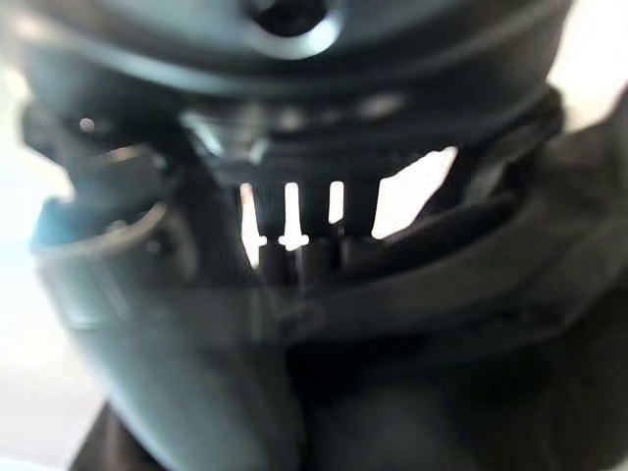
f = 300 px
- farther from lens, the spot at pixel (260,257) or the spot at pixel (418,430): The spot at pixel (260,257).
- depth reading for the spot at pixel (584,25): 111 millimetres.
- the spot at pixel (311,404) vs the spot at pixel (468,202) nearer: The spot at pixel (311,404).
